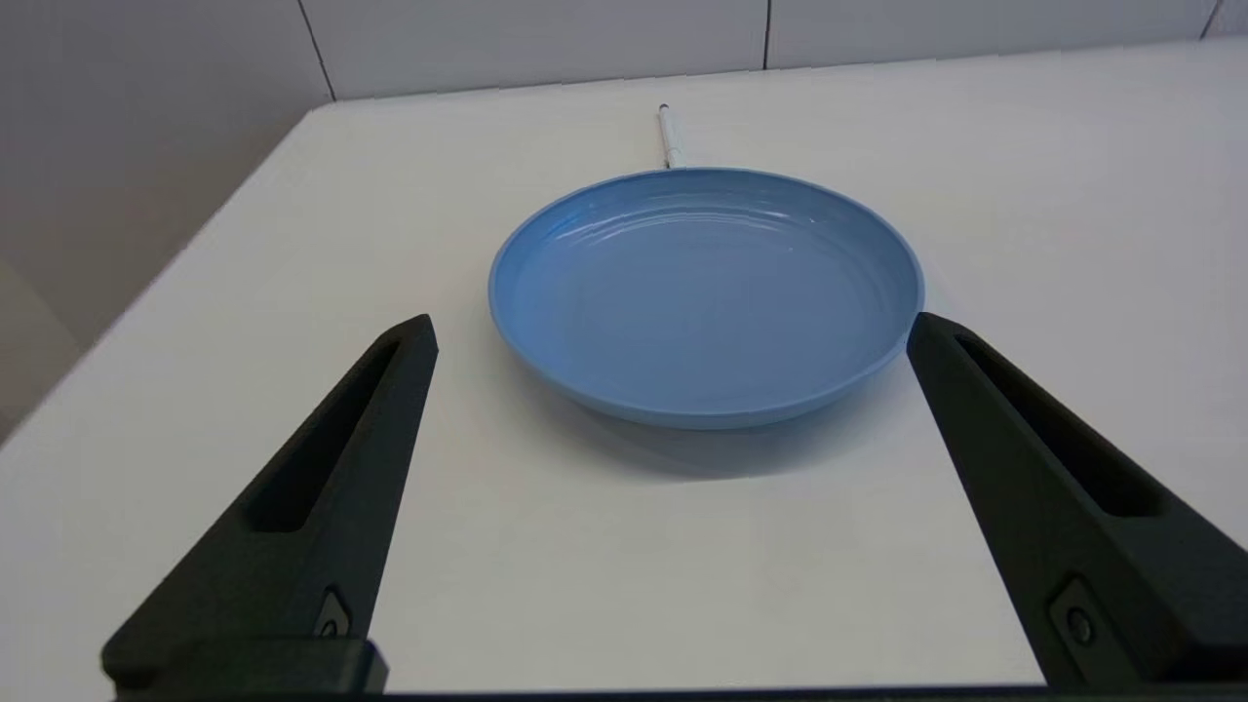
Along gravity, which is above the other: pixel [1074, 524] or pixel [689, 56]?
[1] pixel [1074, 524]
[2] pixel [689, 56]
[1] pixel [1074, 524]

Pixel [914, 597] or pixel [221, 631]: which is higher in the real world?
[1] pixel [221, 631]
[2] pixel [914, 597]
[1] pixel [221, 631]

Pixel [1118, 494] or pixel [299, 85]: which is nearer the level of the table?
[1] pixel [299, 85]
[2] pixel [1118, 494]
[1] pixel [299, 85]

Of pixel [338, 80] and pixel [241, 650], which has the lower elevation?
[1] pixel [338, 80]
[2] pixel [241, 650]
[1] pixel [338, 80]

